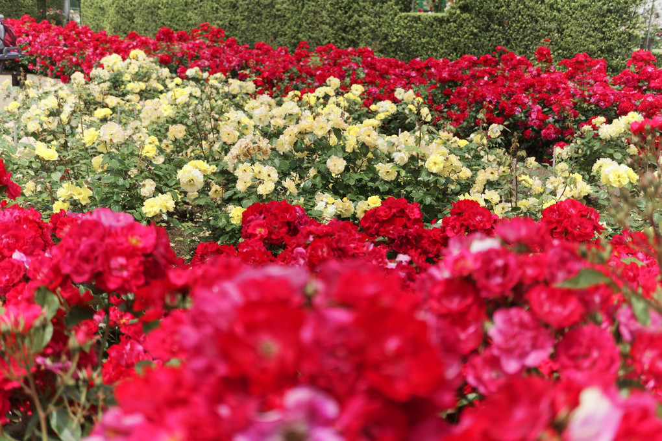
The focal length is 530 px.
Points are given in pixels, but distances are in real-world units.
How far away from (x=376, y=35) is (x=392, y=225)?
354 inches

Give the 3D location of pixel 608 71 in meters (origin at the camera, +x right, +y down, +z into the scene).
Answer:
(4.19, -2.25, 8.01)

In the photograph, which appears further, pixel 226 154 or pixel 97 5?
pixel 97 5

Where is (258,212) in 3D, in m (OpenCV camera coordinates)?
(-0.27, -0.03, 1.95)

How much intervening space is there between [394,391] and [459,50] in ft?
30.5

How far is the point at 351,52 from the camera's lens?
6.44 m

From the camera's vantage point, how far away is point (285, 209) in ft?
6.26

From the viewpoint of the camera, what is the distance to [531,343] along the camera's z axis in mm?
718

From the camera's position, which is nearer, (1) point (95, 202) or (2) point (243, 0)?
(1) point (95, 202)

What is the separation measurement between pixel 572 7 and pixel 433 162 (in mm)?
7033

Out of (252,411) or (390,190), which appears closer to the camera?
(252,411)

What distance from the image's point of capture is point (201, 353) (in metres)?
0.56

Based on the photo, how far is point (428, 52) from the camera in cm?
947

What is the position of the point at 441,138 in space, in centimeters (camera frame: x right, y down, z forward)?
(70, -52, 336)

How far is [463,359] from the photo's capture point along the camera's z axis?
83 cm

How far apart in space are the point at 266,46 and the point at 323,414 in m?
7.16

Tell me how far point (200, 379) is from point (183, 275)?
1.03 ft

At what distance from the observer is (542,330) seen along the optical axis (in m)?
0.72

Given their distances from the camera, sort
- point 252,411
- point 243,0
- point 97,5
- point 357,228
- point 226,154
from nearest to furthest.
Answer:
1. point 252,411
2. point 357,228
3. point 226,154
4. point 243,0
5. point 97,5

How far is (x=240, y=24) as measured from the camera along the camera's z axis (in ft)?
40.6

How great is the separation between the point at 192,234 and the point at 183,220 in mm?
429

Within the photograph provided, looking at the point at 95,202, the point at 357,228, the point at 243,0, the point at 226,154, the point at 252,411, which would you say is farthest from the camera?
the point at 243,0

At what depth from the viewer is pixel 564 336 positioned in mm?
745
